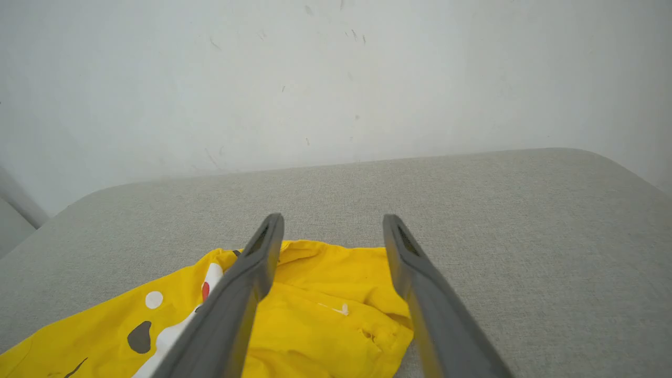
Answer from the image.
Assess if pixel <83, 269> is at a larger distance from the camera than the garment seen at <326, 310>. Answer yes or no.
Yes
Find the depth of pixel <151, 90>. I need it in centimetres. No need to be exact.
Approx. 59 centimetres
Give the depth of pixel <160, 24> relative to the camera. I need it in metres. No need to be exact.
Approx. 0.51 metres
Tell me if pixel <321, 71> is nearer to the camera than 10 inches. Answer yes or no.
No
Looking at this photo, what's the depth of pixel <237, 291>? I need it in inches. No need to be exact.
Approx. 3 inches
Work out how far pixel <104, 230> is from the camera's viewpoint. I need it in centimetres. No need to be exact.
Approx. 40 centimetres
